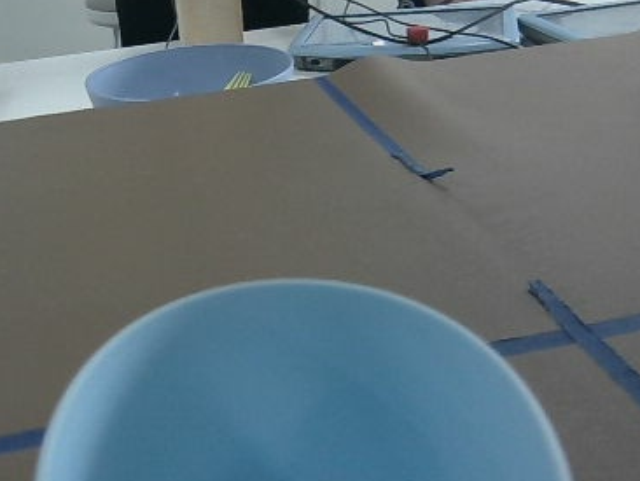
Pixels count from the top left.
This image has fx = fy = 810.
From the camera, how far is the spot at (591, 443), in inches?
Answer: 11.0 in.
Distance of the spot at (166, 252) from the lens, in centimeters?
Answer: 41.0 cm.
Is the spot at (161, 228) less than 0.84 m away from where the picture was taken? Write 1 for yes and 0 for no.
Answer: 1
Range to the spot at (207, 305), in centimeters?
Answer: 19.4 cm.
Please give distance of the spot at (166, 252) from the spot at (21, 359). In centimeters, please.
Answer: 10.1 cm.
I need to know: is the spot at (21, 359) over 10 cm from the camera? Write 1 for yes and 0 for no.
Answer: 1
